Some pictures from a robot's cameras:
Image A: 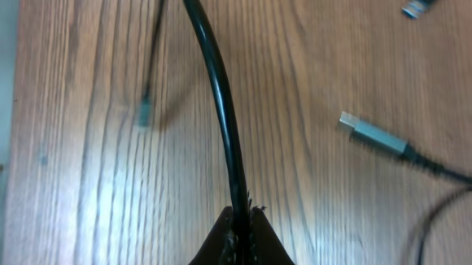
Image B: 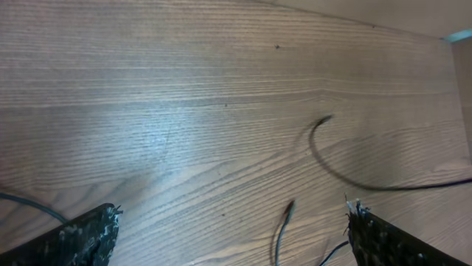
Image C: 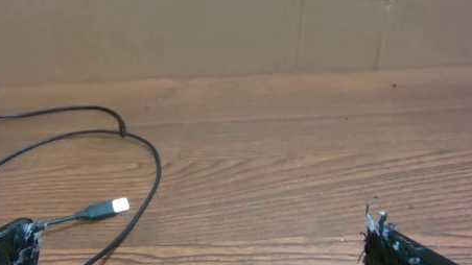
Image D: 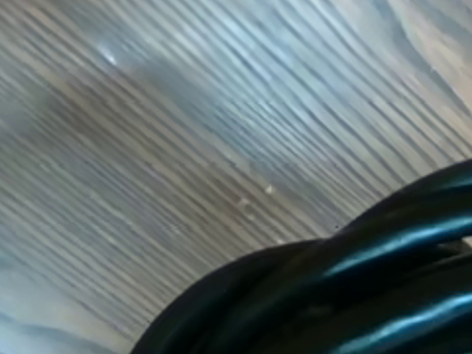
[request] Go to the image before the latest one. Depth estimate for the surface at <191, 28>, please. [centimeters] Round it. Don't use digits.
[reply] Fifty-seven centimetres.
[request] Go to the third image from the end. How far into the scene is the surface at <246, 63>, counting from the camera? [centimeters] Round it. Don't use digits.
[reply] Thirty-eight centimetres.
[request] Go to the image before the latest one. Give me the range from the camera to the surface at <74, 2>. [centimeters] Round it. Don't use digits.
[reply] Fifty-three centimetres.
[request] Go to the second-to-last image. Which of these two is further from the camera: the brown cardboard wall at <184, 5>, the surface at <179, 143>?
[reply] The brown cardboard wall at <184, 5>.
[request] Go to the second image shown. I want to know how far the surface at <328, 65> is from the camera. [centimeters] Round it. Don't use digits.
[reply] Forty-seven centimetres.
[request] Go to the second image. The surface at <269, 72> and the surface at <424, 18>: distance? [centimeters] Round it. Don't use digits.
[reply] Forty-eight centimetres.
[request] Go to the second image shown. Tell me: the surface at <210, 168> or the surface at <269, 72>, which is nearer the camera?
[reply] The surface at <210, 168>.
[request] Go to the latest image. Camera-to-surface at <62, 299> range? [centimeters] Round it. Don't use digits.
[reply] Twenty-three centimetres.
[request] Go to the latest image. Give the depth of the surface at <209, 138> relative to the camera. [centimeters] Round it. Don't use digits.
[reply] Twenty-three centimetres.
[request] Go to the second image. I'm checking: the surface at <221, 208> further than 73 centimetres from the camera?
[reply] No.
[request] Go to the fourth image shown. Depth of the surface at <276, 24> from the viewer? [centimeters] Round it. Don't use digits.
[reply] Twenty-three centimetres.
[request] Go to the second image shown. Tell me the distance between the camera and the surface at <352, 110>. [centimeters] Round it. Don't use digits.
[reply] Fifty centimetres.
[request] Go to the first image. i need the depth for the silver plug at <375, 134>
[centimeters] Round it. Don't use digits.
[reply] Twenty-one centimetres.
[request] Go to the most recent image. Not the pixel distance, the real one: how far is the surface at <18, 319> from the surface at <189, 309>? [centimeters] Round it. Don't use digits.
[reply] Seventeen centimetres.
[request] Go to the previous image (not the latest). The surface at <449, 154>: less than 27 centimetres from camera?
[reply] No.
